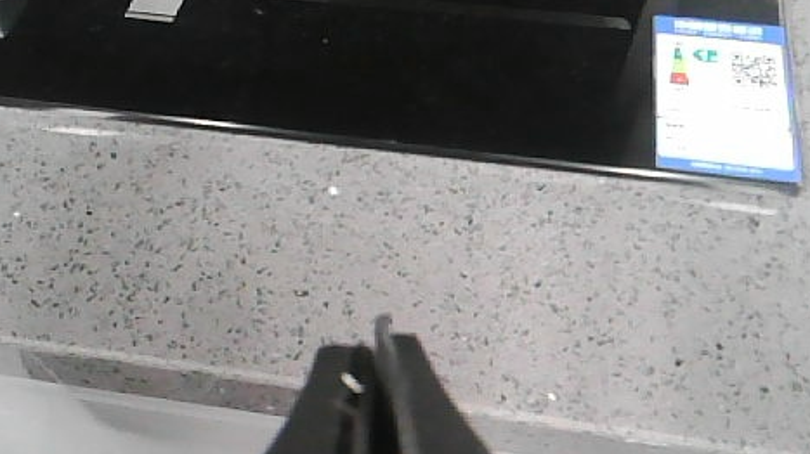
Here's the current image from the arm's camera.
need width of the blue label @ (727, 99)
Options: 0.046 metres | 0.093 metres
0.046 metres

